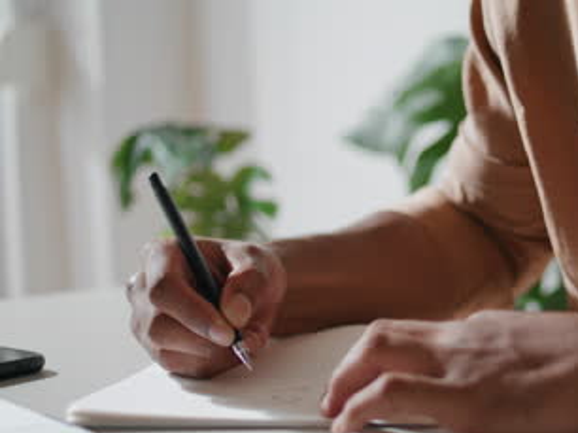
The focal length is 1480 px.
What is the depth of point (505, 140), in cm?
118.7
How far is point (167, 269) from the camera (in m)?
0.956
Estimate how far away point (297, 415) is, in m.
0.836
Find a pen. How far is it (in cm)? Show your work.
Pixel: (195, 261)
Opposite edges: (152, 174), (250, 369)
Size in pixels = √((250 − 152)² + (369 − 174)²) = 218 px
Physical size ≈ 14.1 cm
Distance = focal length × physical size ÷ size in pixels = 1480 × 14.1 ÷ 218 = 95.7 cm
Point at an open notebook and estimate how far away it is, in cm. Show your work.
Pixel: (227, 394)
Opposite edges: (68, 420), (363, 329)
Size in pixels = √((363 − 68)² + (420 − 329)²) = 309 px
Physical size ≈ 18.5 cm
Distance = focal length × physical size ÷ size in pixels = 1480 × 18.5 ÷ 309 = 88.6 cm
